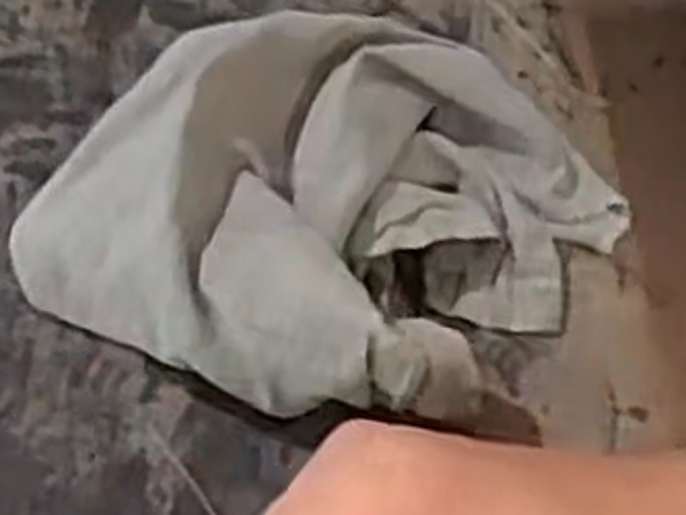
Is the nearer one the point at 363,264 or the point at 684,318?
the point at 363,264

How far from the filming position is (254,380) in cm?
34.1

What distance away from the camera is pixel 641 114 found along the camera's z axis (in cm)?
144.6

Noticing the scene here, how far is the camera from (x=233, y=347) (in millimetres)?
341

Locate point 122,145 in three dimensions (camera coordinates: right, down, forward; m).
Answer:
(-0.058, -0.030, 0.372)

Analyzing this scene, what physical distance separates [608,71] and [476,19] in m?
1.085

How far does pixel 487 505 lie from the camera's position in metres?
0.261

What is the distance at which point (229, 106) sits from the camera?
0.372 metres

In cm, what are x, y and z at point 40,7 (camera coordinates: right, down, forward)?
(-9.7, -8.1, 45.4)

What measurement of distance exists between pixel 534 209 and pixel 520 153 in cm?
1.7

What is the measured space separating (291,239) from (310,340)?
28 mm

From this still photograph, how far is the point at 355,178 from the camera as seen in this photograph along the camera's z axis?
36.2 cm

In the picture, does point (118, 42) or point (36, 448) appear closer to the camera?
point (36, 448)

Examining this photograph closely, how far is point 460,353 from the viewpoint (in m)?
0.335

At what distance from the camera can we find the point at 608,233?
1.267 ft

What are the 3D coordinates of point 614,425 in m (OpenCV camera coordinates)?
(0.072, 0.044, 0.356)

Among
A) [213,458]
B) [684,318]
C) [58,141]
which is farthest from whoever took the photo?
[684,318]

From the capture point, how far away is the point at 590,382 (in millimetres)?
361

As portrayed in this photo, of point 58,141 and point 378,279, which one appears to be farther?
point 58,141

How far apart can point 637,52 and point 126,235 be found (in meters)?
1.225

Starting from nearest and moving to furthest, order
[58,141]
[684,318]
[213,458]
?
[213,458], [58,141], [684,318]

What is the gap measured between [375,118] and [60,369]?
4.24 inches

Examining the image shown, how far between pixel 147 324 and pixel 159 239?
0.022 meters
